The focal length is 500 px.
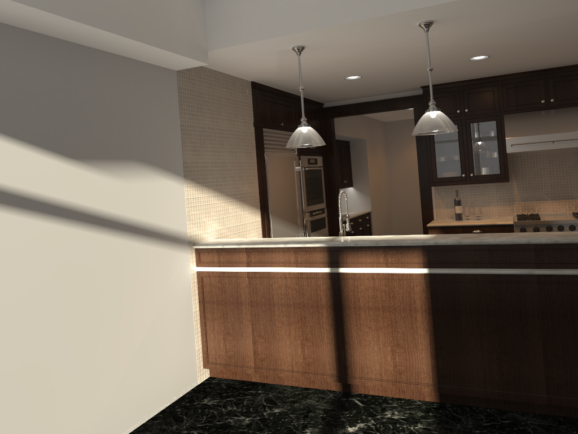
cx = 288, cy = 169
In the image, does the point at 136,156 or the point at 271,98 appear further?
the point at 271,98

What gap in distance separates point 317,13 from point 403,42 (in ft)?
2.93

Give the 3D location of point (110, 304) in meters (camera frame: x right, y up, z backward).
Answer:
(-1.13, -0.86, -3.16)

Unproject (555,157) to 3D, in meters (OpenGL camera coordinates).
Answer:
(3.15, 0.15, -5.88)

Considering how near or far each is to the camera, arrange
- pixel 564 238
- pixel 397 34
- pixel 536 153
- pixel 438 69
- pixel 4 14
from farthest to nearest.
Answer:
pixel 536 153 → pixel 438 69 → pixel 397 34 → pixel 564 238 → pixel 4 14

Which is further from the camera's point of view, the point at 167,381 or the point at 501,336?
the point at 167,381

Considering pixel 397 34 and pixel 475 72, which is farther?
pixel 475 72

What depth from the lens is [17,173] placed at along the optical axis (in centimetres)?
263

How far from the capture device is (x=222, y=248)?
3.91 m

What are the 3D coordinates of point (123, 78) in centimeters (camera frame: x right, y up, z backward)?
(-114, 62, -342)

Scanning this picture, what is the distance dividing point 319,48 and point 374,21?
69cm

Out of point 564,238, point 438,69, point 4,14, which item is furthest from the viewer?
point 438,69

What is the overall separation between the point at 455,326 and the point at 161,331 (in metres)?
2.03

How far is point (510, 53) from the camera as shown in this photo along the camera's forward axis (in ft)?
15.5

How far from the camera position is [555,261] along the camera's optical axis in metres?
2.97

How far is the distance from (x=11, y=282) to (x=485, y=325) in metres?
2.76

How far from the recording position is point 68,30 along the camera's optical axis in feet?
9.27

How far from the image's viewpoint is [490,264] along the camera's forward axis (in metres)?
3.11

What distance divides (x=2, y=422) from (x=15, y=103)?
161cm

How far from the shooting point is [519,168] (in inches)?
238

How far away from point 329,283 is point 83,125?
6.42 ft

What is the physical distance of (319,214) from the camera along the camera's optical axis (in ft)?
21.4

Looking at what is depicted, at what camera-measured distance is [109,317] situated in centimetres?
314
